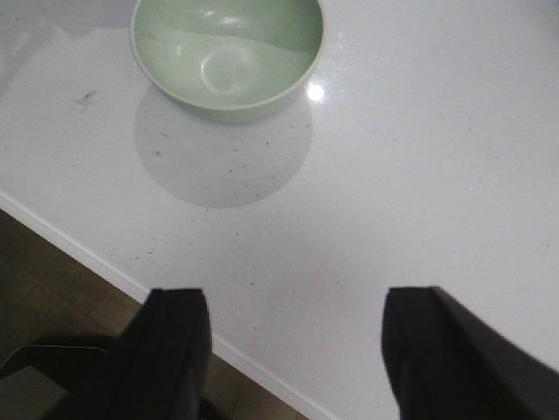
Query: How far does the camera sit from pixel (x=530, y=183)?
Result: Roughly 35.2 cm.
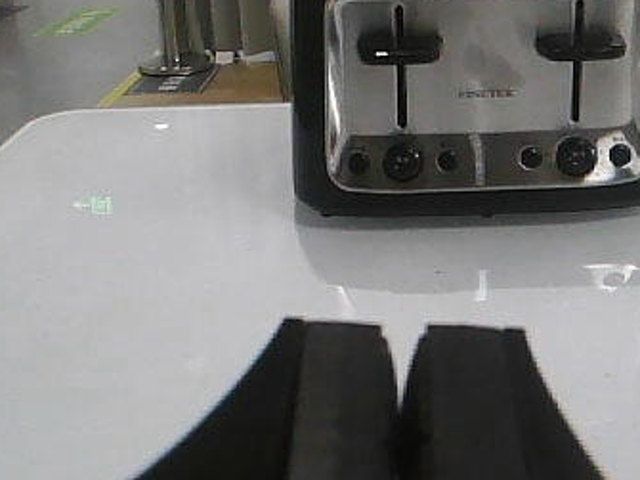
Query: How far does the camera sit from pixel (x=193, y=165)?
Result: Roughly 78.7 cm.
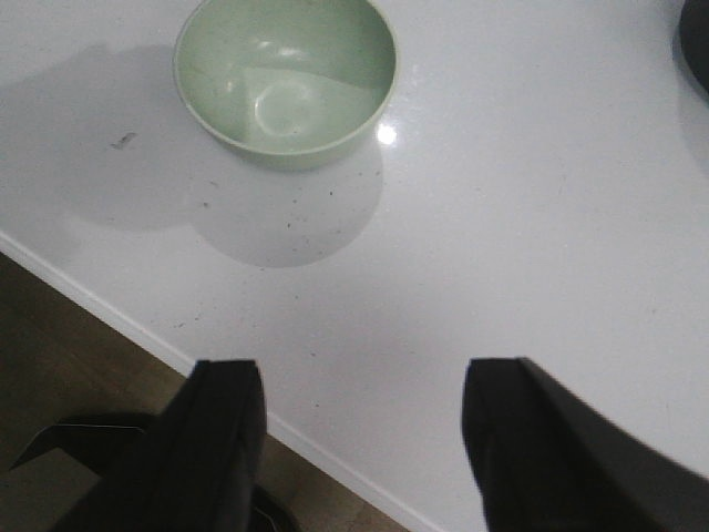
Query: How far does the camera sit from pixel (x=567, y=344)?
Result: Roughly 32.9 cm.
